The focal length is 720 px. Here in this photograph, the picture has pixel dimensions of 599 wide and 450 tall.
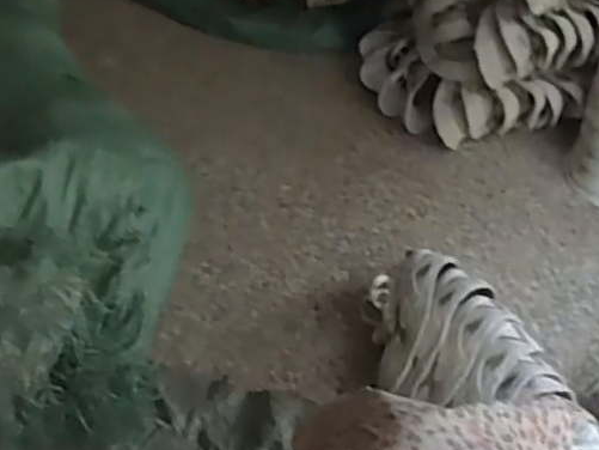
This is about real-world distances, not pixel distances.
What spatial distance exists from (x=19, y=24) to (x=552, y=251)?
2.927 ft

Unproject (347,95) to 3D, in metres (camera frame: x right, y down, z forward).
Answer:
(0.098, -0.264, 1.447)

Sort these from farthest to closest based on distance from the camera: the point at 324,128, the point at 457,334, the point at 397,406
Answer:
the point at 324,128, the point at 457,334, the point at 397,406

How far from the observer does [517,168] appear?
1310mm

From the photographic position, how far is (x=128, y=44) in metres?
1.57

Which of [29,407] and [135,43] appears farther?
[135,43]

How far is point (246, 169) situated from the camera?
128.0cm

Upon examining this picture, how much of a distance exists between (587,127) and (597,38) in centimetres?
15.7

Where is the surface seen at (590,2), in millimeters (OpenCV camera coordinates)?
(512, -391, 1237)

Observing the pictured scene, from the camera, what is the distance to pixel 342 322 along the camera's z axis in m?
1.06

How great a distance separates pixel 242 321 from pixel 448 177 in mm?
469

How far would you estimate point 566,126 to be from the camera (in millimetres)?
1344

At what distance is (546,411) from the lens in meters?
0.53

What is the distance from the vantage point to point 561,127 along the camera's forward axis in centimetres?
134.9

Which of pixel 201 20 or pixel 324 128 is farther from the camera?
pixel 201 20

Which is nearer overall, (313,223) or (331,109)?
(313,223)

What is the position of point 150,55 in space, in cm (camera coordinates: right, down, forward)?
(-31.9, -36.4, 154.0)

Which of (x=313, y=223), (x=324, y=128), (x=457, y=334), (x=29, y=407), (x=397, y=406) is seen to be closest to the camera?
(x=397, y=406)

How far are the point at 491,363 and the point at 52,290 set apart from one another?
512mm

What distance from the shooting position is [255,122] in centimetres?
136.0

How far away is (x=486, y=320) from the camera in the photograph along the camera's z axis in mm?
911

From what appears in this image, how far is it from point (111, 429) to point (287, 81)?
2.801 ft

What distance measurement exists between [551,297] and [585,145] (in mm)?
340
